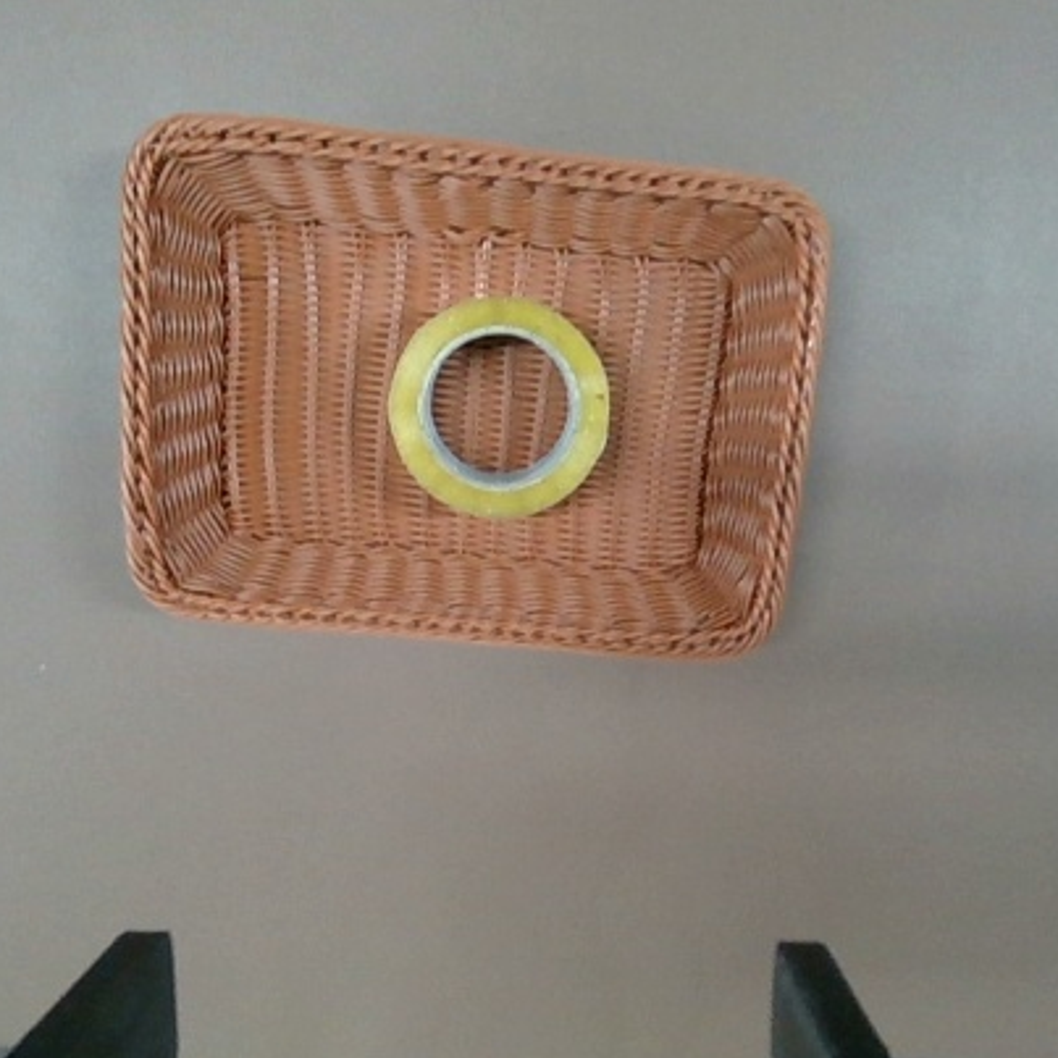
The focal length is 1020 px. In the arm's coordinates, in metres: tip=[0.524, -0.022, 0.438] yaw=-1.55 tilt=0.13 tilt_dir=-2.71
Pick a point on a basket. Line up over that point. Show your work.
Basket: pixel (179, 366)
Where the gripper would land: (483, 564)
Gap right in the picture ≈ -0.156 m
Gap up in the picture ≈ 0.113 m
Picture right, in the arm's axes = (cos(yaw), sin(yaw)) = (cos(-1.55), sin(-1.55)) = (0.021, -1.000)
Picture up, in the arm's axes = (-sin(yaw), cos(yaw)) = (1.000, 0.021)
Move = gap right × picture right + gap up × picture up = -0.156 × (0.021, -1.000) + 0.113 × (1.000, 0.021) = (0.110, 0.158) m
New position = tip + move = (0.524, -0.022) + (0.110, 0.158) = (0.634, 0.136) m
Length of the move = √(0.110² + 0.158²) = 0.193 m
Lined up before moving (within 0.02 m)? 0.193 ≥ 0.02, so no
